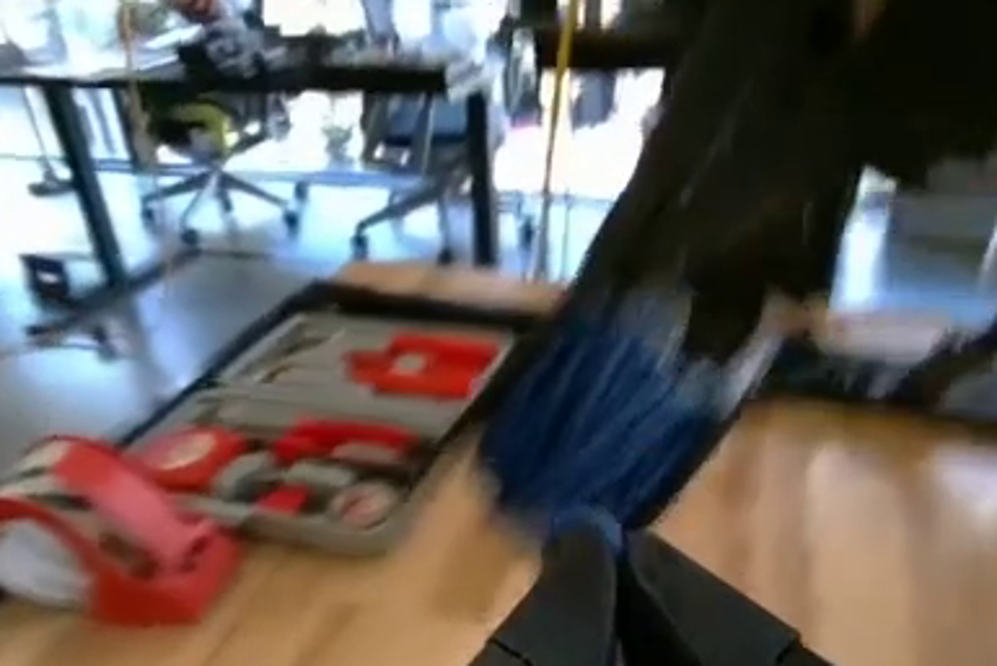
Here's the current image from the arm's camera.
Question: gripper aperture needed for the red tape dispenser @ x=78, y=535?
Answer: 0.118 m

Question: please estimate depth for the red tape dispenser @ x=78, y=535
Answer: 0.428 m

